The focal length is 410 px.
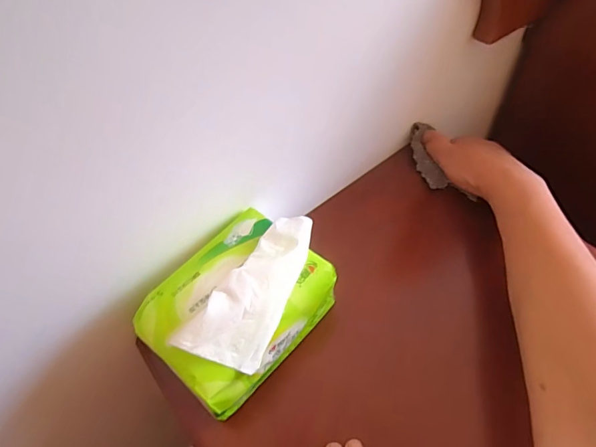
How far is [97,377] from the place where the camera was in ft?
1.614

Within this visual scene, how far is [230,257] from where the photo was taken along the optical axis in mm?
325

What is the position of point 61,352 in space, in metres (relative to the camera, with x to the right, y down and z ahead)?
(-0.249, 0.135, 0.436)

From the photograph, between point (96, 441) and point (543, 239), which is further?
point (96, 441)

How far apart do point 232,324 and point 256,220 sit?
0.095 meters

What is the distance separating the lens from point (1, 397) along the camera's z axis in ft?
1.310

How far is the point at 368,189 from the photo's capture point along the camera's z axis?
0.446m

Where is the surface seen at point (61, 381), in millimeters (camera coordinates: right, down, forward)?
(-260, 174, 455)

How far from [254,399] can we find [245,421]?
0.055ft

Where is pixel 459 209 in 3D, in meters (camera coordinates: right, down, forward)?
(0.163, -0.014, 0.419)

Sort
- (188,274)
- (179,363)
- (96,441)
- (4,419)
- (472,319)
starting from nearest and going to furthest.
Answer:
(179,363) < (188,274) < (472,319) < (4,419) < (96,441)

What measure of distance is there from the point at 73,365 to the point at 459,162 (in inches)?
18.22

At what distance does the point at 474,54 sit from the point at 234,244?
331 mm

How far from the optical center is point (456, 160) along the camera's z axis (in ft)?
1.361

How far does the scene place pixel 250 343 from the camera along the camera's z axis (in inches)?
11.08

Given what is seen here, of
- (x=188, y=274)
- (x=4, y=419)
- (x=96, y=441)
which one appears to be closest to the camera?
(x=188, y=274)

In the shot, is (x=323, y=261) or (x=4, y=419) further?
(x=4, y=419)

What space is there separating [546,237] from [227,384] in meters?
0.252

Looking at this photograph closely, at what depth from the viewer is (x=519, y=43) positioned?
1.639 ft

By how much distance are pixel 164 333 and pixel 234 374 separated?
5.7 centimetres

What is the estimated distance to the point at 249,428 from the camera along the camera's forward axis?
32.0 cm

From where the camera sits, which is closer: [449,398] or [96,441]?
[449,398]

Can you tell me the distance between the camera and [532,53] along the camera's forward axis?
1.865ft
